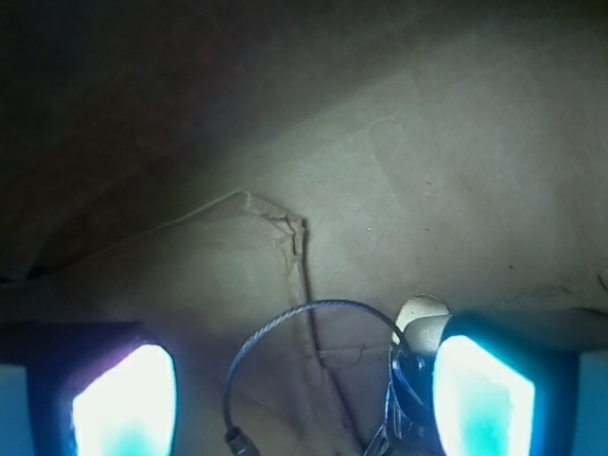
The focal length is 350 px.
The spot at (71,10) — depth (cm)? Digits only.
6.4
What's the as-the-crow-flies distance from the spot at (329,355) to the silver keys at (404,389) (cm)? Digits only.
2.2
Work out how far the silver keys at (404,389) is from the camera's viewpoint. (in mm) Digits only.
94
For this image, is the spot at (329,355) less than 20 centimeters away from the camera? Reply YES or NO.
YES.
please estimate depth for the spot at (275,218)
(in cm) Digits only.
10.9
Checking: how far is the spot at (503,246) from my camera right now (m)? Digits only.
0.095
